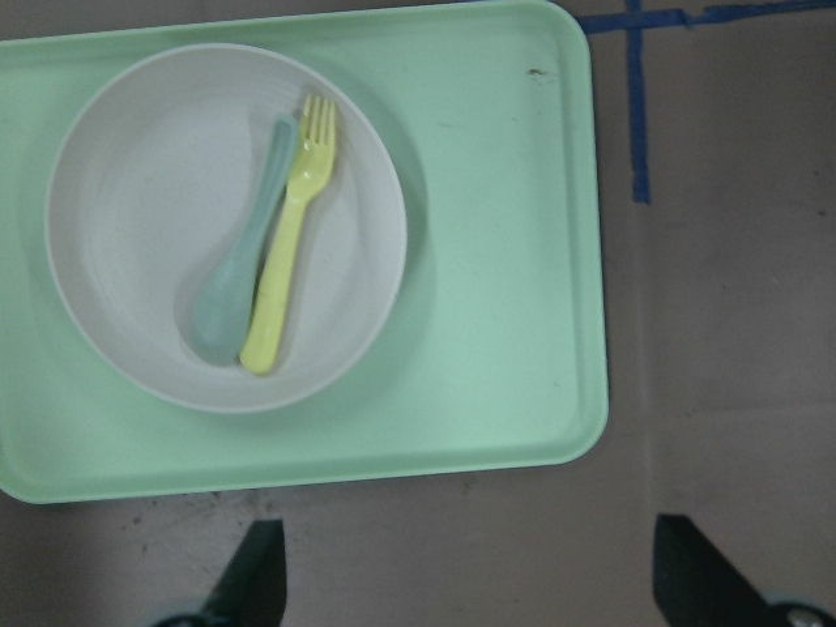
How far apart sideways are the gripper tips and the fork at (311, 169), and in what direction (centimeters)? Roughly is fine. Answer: Left 7 centimeters
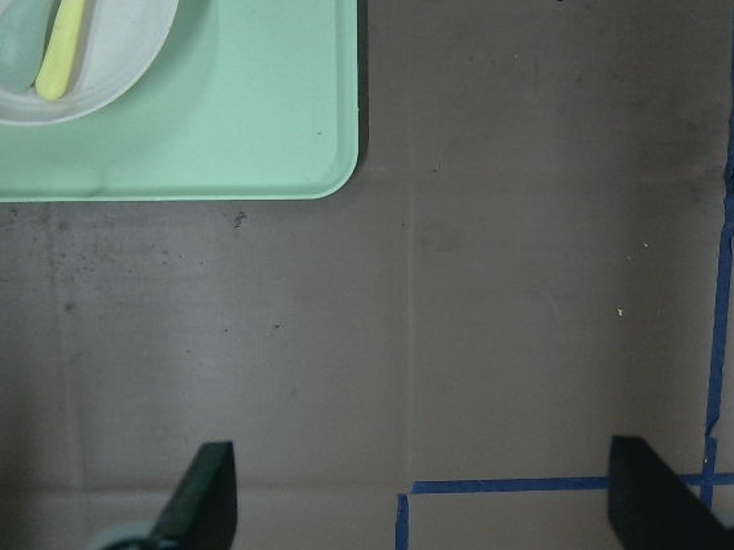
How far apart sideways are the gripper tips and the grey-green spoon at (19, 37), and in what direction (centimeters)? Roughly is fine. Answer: Left 25 centimeters
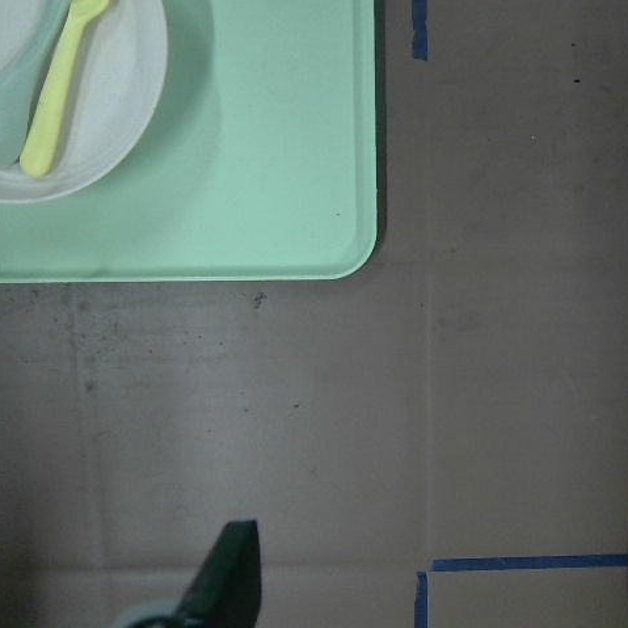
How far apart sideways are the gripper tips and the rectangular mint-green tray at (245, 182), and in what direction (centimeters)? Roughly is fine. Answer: Left 12 centimeters
